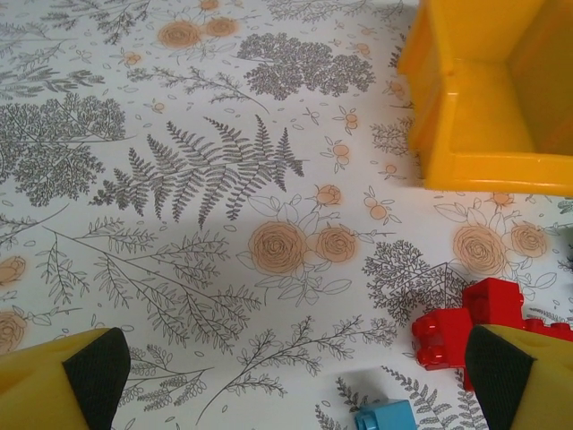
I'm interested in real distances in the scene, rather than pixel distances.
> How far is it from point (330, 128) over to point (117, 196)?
0.176 meters
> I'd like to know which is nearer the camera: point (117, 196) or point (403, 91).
point (117, 196)
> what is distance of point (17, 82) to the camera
0.294 meters
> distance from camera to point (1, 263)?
0.225 meters
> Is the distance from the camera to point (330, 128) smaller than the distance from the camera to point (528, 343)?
no
